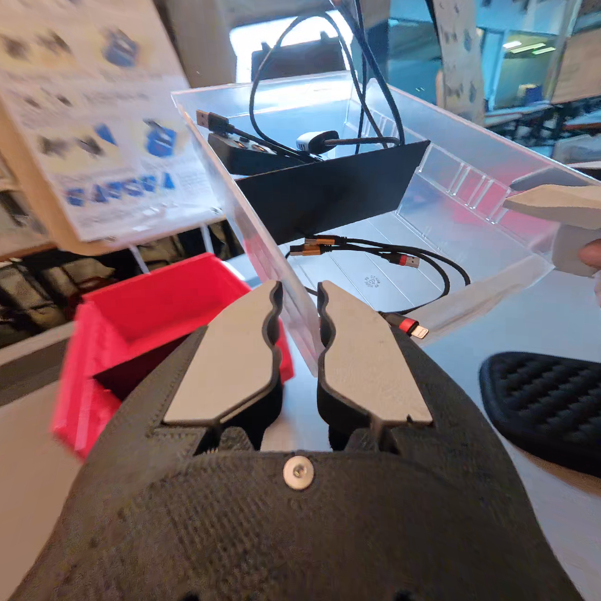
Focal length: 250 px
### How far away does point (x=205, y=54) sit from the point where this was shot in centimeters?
125.6

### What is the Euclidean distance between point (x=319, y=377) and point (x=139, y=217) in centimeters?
52.3

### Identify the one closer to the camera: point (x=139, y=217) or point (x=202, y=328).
point (x=202, y=328)

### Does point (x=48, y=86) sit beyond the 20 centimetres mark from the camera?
yes

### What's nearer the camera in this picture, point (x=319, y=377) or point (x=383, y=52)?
point (x=319, y=377)

